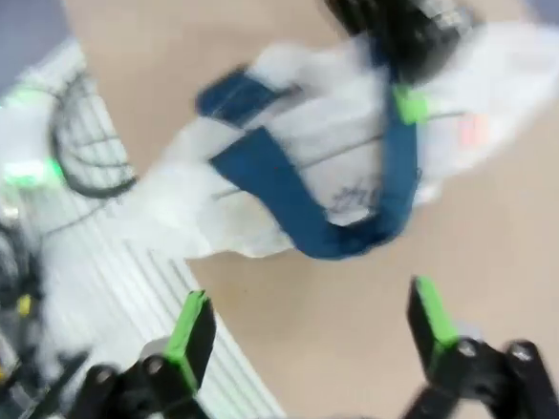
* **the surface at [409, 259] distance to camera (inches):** 17
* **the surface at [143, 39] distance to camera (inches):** 16
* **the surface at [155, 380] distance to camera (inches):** 3
